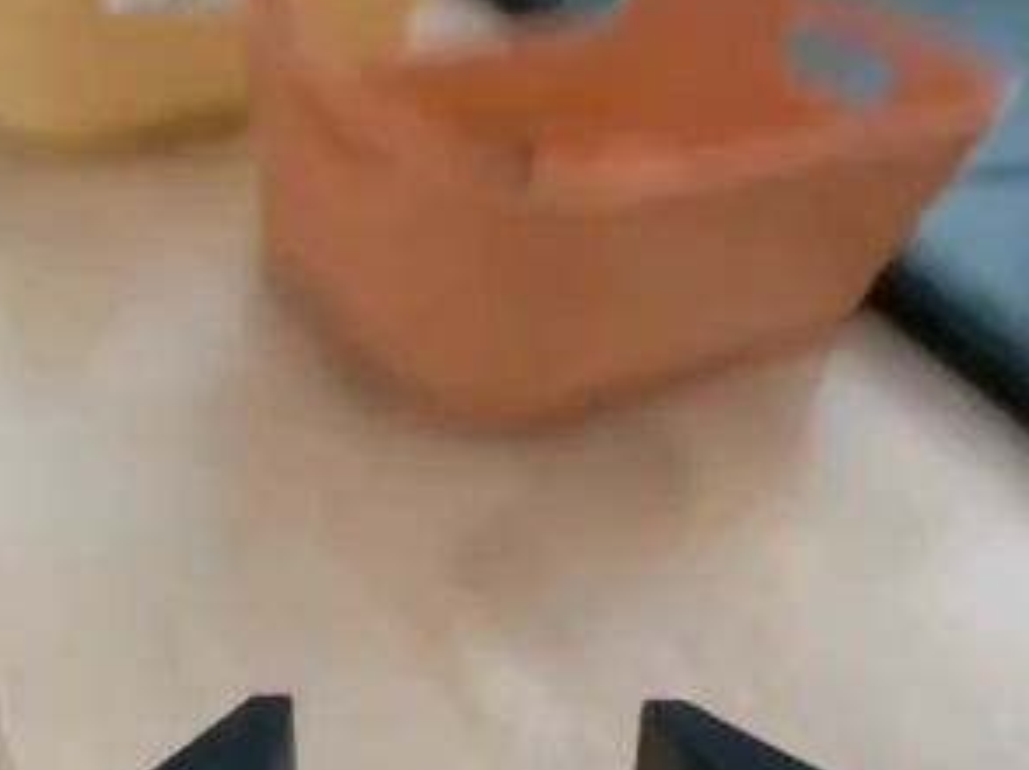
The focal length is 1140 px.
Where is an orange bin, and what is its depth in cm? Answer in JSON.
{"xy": [596, 204], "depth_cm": 26.1}
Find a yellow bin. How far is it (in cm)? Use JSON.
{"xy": [61, 5], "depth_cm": 34.3}
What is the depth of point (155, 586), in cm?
25.2
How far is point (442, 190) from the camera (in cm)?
25.2
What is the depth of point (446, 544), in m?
0.274
